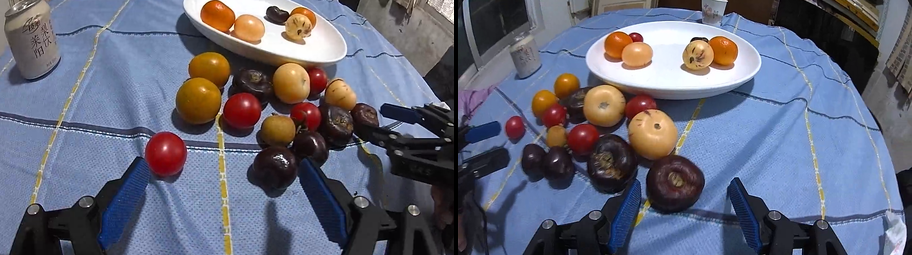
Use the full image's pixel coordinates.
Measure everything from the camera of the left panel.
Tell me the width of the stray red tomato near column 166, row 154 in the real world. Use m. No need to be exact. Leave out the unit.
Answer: 0.03
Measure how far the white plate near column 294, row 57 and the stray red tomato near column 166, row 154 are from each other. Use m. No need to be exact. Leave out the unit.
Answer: 0.15
